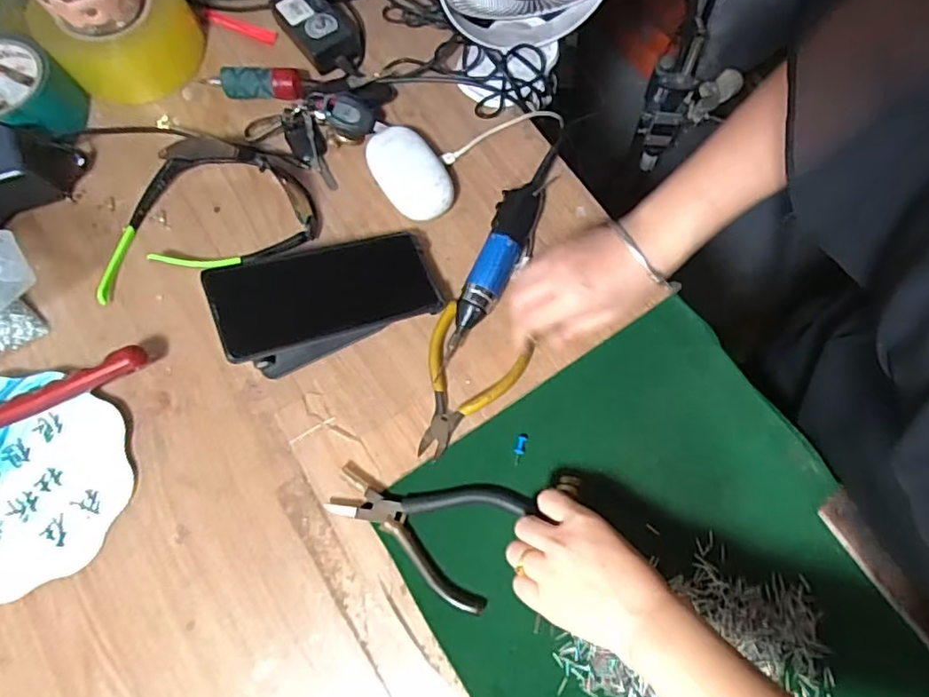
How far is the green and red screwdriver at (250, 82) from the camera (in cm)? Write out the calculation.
Edges: (207, 83), (306, 84)
Actual size across the line of sight ≈ 9.4 cm
Size in the image = √((306 - 207)² + (84 - 83)²) = 99 px
Focal length ≈ 600 px
Distance from the camera = focal length × actual size / size in the image = 600 × 9.4 / 99 = 57.0 cm
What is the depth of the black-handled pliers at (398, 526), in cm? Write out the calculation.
Edges: (325, 504), (533, 508)
Actual size across the line of sight ≈ 15.8 cm
Size in the image = √((533 - 325)² + (508 - 504)²) = 208 px
Distance from the camera = focal length × actual size / size in the image = 600 × 15.8 / 208 = 45.6 cm
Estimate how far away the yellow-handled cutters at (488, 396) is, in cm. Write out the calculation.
Edges: (455, 301), (419, 457)
Actual size across the line of sight ≈ 13.0 cm
Size in the image = √((455 - 419)² + (457 - 301)²) = 160 px
Distance from the camera = focal length × actual size / size in the image = 600 × 13.0 / 160 = 48.8 cm
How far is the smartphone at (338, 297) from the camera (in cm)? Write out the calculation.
Edges: (214, 325), (436, 274)
Actual size across the line of sight ≈ 17.8 cm
Size in the image = √((436 - 214)² + (325 - 274)²) = 228 px
Distance from the camera = focal length × actual size / size in the image = 600 × 17.8 / 228 = 46.8 cm
